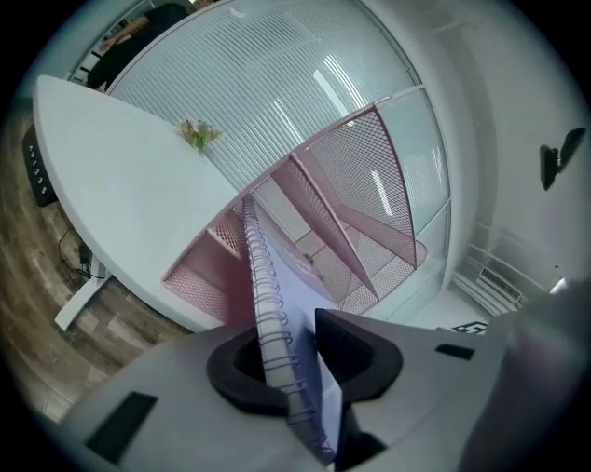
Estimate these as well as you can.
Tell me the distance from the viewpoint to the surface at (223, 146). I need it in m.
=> 0.534m
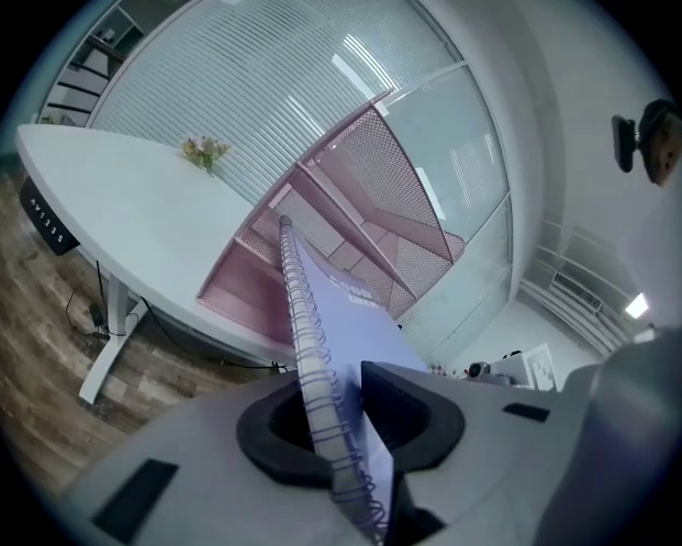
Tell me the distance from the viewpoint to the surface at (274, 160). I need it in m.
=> 0.561m
